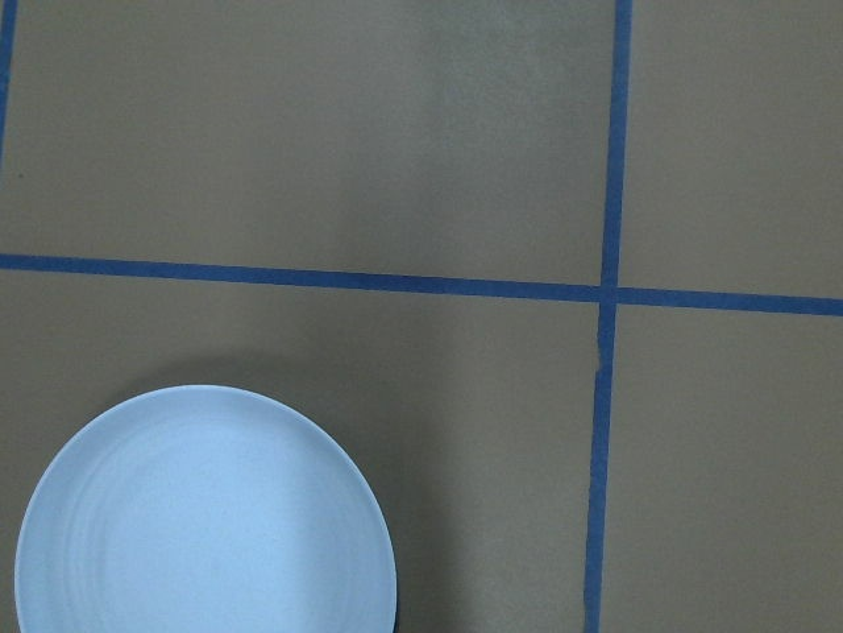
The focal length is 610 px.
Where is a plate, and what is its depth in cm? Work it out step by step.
Location: (200, 508)
Opposite edges: (28, 509), (380, 509)
Size in the image = 380 - 28 = 352 px
True size ≈ 21.7 cm
Depth = focal length · true size / size in the image = 610 · 21.7 / 352 = 37.6 cm
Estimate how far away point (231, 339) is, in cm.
39.0
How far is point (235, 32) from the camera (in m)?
0.40
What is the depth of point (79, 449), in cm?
37.1
